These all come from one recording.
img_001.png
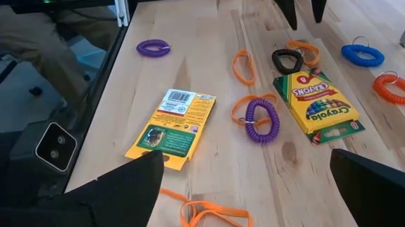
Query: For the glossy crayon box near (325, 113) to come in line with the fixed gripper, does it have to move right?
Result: Nope
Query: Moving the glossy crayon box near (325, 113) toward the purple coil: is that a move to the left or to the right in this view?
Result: Left
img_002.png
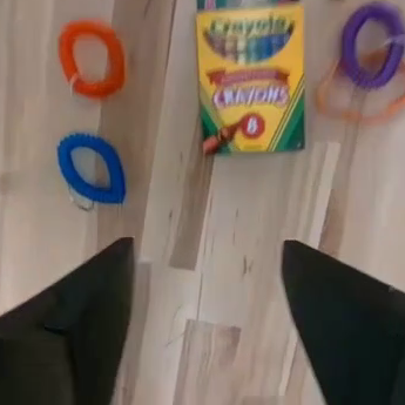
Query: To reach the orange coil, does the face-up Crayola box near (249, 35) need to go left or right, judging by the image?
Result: Left
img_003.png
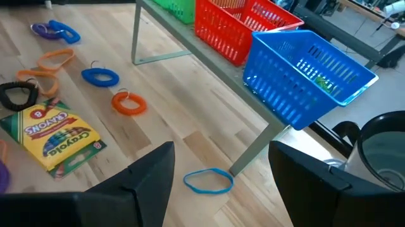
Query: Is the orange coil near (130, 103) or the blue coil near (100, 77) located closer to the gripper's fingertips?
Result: The orange coil
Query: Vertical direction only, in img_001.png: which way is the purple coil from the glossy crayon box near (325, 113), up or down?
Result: Up
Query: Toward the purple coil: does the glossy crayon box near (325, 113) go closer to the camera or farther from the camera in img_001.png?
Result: Farther
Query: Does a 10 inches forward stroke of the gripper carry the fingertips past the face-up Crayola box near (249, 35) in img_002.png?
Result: Yep
